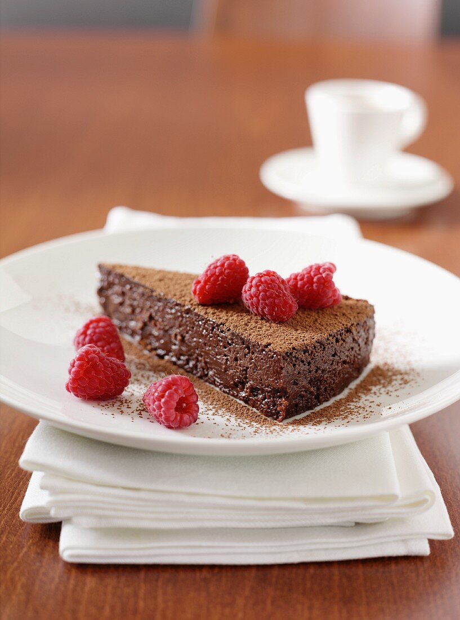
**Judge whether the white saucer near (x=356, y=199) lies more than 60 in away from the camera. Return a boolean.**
False

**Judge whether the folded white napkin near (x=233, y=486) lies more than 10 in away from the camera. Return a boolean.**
True

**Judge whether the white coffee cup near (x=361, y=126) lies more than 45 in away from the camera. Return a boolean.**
False

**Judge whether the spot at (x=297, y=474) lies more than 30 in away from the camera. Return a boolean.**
False

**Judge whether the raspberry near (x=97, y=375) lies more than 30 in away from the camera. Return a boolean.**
False

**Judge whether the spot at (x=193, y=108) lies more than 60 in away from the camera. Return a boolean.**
False

